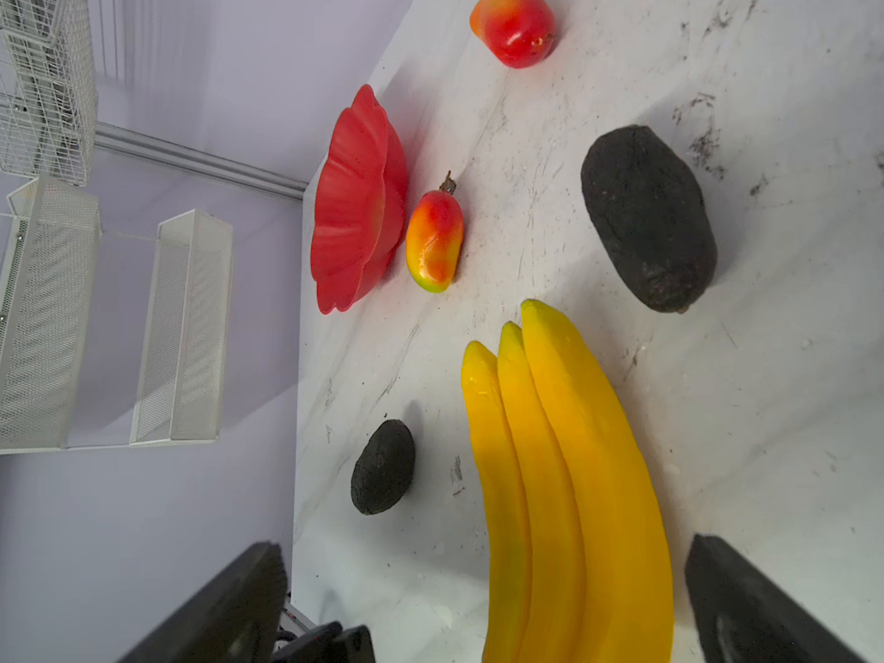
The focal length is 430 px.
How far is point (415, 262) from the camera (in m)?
0.373
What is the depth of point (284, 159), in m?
0.848
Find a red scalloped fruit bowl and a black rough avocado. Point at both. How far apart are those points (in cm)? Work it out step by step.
Red scalloped fruit bowl: at (362, 181), depth ~ 58.8 cm
Black rough avocado: at (639, 187), depth ~ 19.6 cm
Gap across the image ~ 26.0 cm
Depth gap = 58.8 - 19.6 = 39.2 cm
Distance = sqrt(gap across the image**2 + depth gap**2) = sqrt(26.0**2 + 39.2**2) = 47.0 cm
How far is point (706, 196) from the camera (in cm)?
21.6
